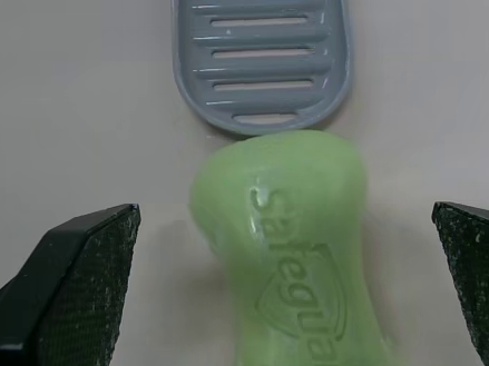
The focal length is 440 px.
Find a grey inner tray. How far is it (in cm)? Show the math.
Position in the image: (262, 55)
Endpoints: (174, 26), (346, 26)
Apparent size = 346 − 174 = 172 px
True size ≈ 5.7 cm
Distance = focal length × true size / apparent size = 440 × 5.7 / 172 = 14.6 cm
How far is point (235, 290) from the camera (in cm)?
10.1
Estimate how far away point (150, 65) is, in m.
0.152
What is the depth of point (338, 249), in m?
0.100
